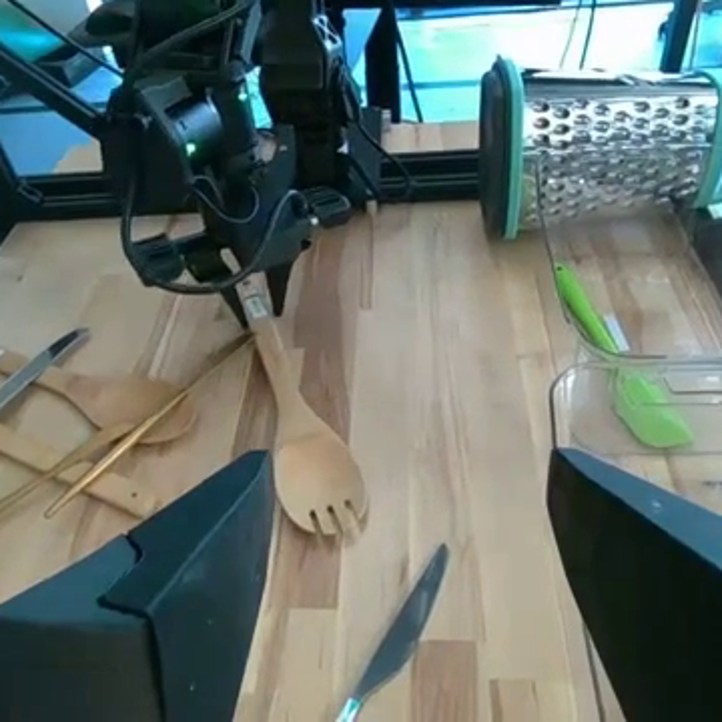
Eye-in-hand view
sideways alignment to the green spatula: 20.7 centimeters right
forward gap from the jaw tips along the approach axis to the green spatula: 33.6 centimeters
